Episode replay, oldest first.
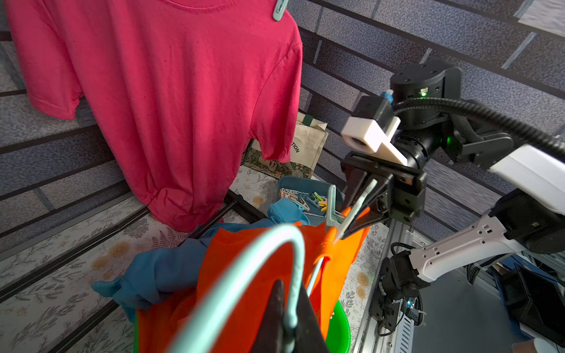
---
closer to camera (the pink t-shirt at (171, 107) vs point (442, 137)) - point (442, 137)
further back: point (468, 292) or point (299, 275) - point (468, 292)
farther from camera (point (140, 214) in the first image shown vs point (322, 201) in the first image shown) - point (322, 201) in the first image shown
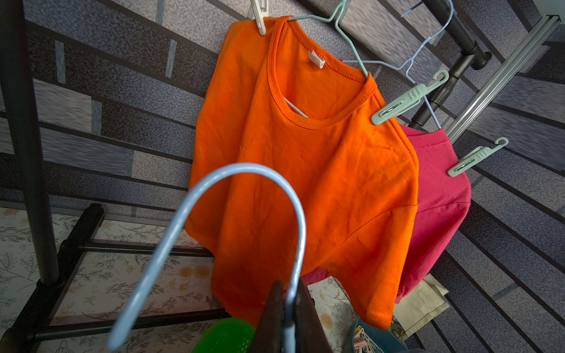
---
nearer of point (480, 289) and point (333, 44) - point (333, 44)
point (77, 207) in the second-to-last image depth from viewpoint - 52.3 cm
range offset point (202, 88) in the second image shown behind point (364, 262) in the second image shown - 19.4 cm
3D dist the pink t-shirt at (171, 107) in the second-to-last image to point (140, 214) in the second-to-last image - 32.0 cm
